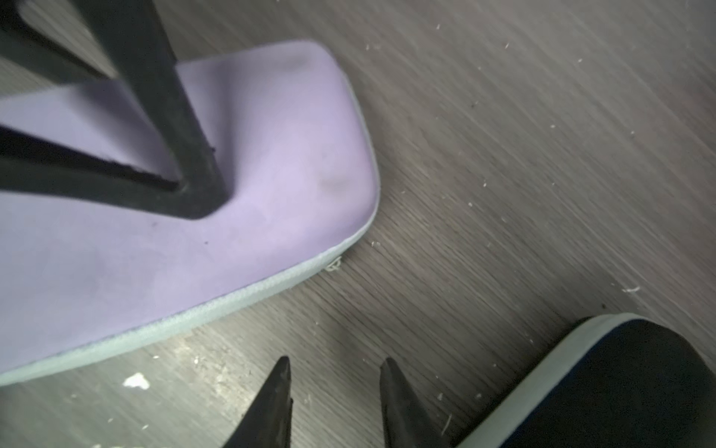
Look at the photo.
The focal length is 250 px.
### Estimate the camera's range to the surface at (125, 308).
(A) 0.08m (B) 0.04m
A

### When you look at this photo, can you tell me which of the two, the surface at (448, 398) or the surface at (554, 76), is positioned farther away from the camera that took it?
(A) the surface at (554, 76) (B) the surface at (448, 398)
A

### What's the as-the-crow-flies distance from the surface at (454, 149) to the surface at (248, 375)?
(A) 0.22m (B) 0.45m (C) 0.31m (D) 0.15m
D

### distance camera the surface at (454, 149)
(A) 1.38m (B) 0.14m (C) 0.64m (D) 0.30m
B

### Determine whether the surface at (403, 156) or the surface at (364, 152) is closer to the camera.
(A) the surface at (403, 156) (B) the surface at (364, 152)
B

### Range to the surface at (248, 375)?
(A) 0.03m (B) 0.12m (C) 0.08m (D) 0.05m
B

